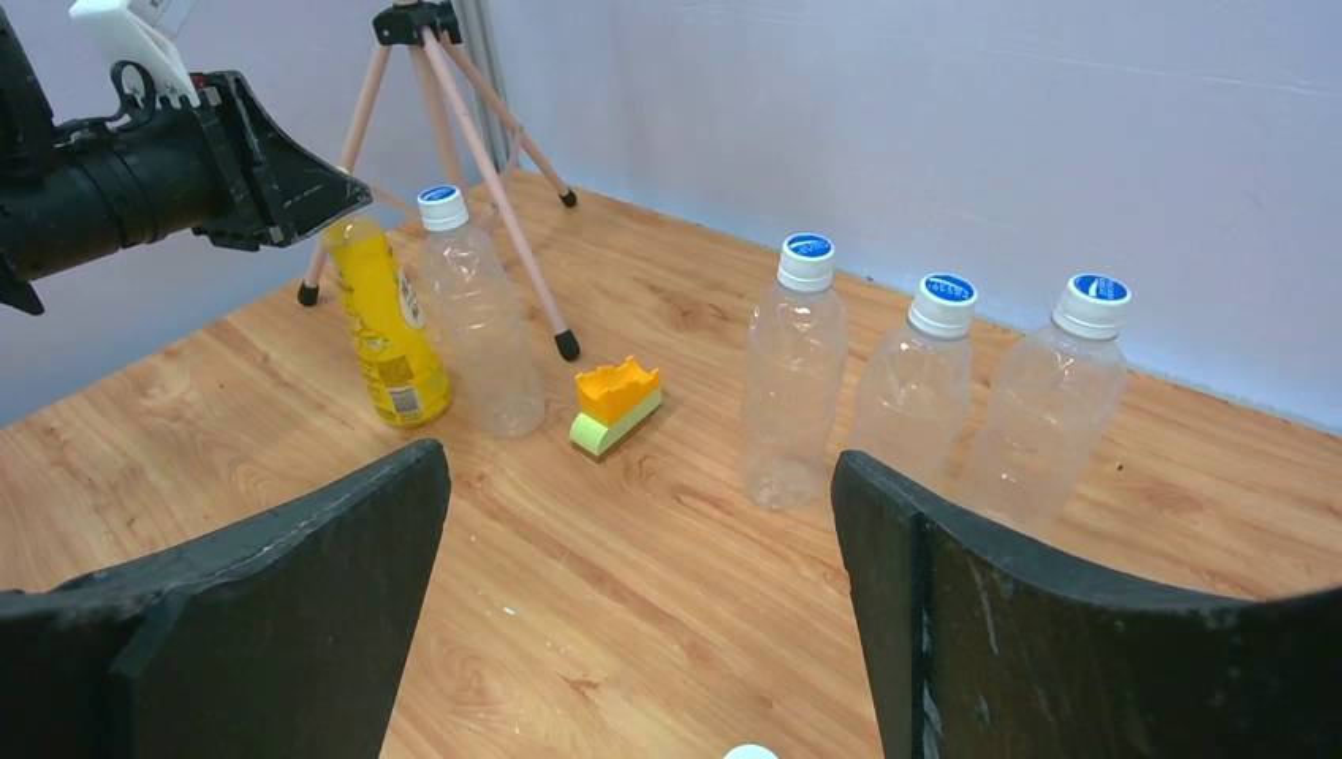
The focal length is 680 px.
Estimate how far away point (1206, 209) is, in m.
0.53
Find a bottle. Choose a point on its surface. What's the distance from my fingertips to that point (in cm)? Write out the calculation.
Where the fingertips would meet: at (637, 458), depth ≈ 14.9 cm
Bottle: at (798, 323), depth ≈ 39.6 cm
Forward = object depth - fingertip depth = 39.6 - 14.9 = 24.7 cm
Right of the fingertips ≈ 8.4 cm
Down from the fingertips ≈ -4.8 cm
Total distance = sqrt(forward^2 + right^2 + down^2) = sqrt(24.7^2 + 8.4^2 + (-4.8)^2) = 26.5 cm
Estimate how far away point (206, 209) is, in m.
0.38
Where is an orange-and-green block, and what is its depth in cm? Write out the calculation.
Pixel: (617, 388)
Edges: (570, 435), (642, 368)
Size in pixels = sqrt((642 - 570)^2 + (435 - 368)^2) = 98 px
Actual size ≈ 8.1 cm
Depth = focal length * actual size / size in pixels = 680 * 8.1 / 98 = 56.2 cm
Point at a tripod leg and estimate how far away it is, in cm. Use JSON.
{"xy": [565, 340], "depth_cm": 63.8}
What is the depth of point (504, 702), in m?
0.41
